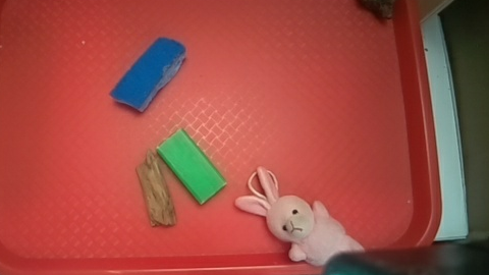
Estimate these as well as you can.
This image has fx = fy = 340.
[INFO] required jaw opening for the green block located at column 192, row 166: 3.0 cm
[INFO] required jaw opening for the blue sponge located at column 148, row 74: 3.1 cm
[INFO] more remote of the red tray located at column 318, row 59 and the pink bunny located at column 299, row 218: the red tray
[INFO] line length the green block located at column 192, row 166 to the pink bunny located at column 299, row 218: 9.5 cm
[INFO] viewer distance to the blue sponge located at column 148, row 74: 28.0 cm
